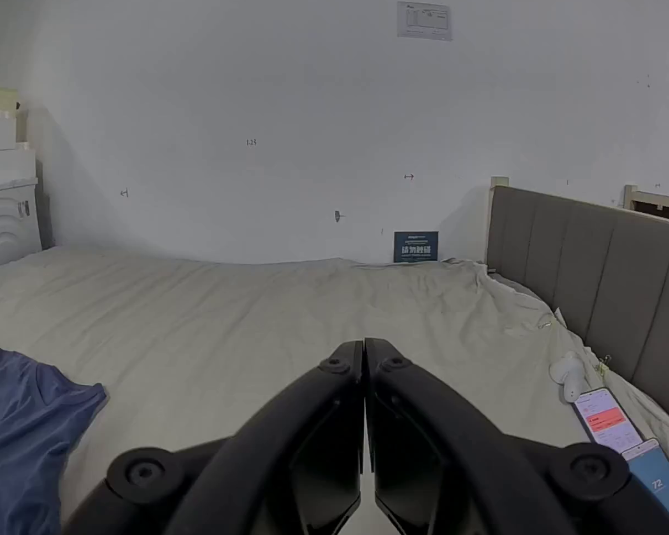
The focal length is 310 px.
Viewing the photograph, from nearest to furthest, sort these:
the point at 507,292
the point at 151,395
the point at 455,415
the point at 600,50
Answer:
the point at 455,415 < the point at 151,395 < the point at 507,292 < the point at 600,50

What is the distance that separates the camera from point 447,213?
115.0 centimetres

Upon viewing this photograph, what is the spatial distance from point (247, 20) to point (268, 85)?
31.0 cm

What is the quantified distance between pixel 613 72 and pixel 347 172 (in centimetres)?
139.4

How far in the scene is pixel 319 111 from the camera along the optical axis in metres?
1.055

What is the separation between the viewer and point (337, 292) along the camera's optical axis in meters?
0.919

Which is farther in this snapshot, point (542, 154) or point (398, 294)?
point (542, 154)

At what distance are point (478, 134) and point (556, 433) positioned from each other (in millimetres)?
1055

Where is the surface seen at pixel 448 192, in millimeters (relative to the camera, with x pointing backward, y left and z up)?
(-1123, -436, 280)

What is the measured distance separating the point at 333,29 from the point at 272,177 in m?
0.623

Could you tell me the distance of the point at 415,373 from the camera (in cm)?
8.6

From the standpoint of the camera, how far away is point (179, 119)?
1089 millimetres

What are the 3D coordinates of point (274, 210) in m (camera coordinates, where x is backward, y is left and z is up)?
(-1.185, 0.232, 0.212)

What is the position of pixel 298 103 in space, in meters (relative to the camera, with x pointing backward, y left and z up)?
(-1.049, 0.146, 0.600)

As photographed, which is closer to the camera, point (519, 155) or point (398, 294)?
point (398, 294)

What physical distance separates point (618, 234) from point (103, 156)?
1822 mm

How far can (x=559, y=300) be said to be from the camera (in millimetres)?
606

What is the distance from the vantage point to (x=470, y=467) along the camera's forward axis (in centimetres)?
5.0

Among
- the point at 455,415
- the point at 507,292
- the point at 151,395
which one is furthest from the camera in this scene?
the point at 507,292

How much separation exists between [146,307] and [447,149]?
3.722 feet

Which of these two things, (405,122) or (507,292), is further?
(405,122)

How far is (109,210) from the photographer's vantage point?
4.055 ft

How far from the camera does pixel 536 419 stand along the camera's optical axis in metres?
0.393
